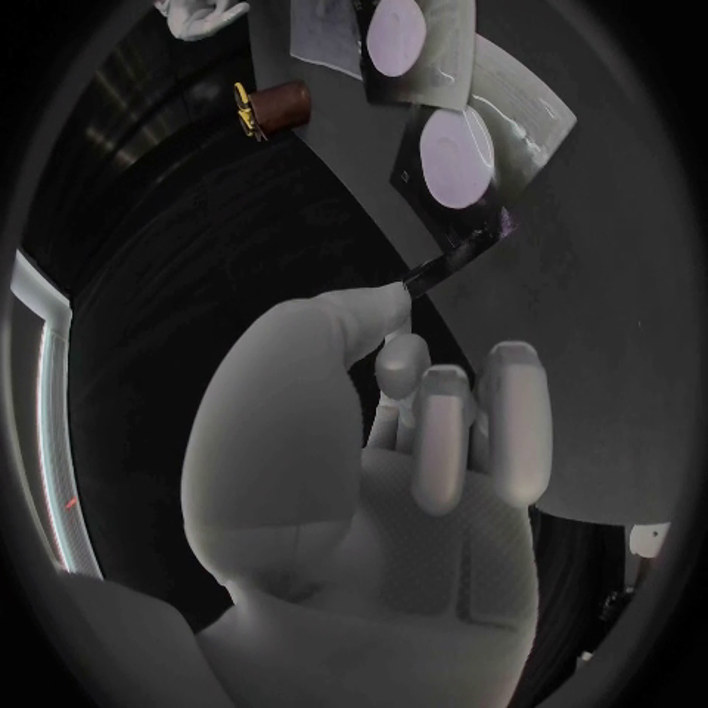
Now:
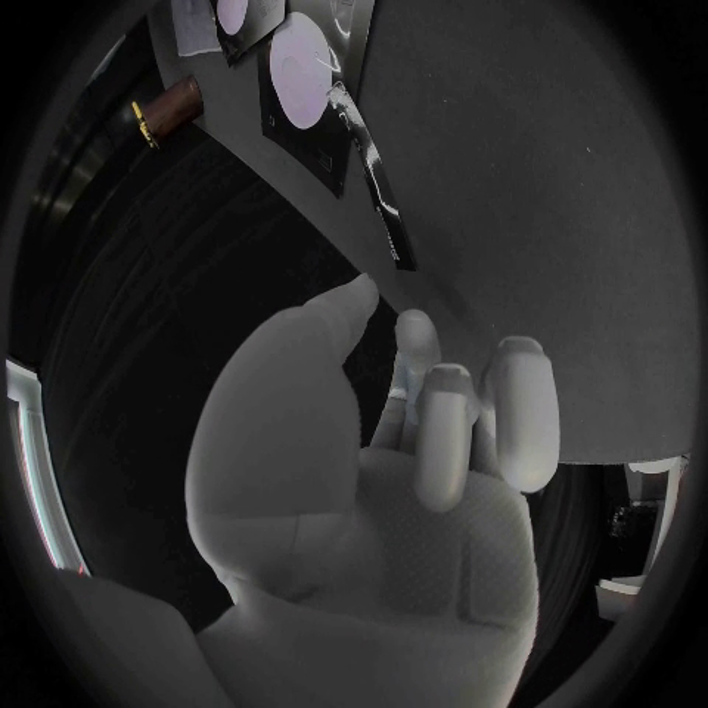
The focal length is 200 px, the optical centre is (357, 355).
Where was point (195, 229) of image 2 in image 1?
[264, 225]
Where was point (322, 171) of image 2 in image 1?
[447, 245]
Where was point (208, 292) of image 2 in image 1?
[271, 291]
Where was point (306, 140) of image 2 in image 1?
[439, 214]
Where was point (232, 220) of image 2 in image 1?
[303, 228]
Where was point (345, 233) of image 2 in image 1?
[449, 301]
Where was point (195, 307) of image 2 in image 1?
[255, 300]
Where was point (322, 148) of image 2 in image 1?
[455, 229]
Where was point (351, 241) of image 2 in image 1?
[452, 308]
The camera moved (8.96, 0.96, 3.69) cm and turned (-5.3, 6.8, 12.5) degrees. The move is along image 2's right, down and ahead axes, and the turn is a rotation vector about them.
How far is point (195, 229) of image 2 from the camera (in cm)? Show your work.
Match in image 1: (264, 225)
Lens distortion: too large to triangulate
Depth ≈ 57.2 cm
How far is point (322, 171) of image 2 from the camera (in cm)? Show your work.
Match in image 1: (447, 245)
Lens distortion: too large to triangulate
Depth ≈ 16.8 cm
